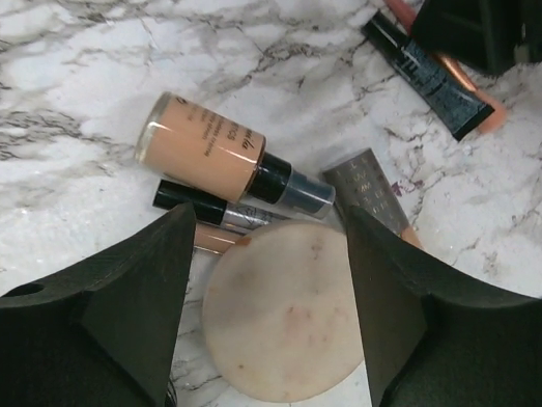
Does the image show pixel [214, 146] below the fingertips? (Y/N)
N.

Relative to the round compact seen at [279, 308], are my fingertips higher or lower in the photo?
Higher.

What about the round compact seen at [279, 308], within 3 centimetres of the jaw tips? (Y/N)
N.

